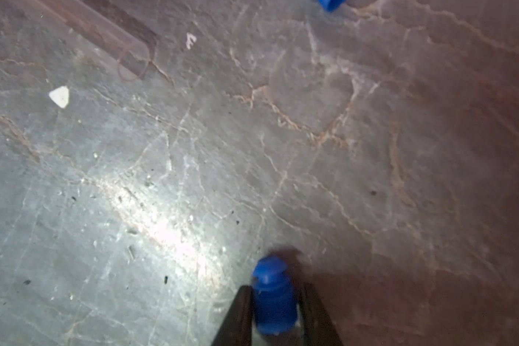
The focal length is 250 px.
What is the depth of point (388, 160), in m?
0.10
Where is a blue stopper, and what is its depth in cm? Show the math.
Location: (273, 298)
Endpoints: (253, 296), (294, 293)
Span in pixels = √((294 - 253)² + (296 - 293)²) = 41 px
Actual span ≈ 1.5 cm
Distance = focal length × actual span / span in pixels = 250 × 1.5 / 41 = 9.1 cm
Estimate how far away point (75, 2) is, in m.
0.10
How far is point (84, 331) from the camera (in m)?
0.11
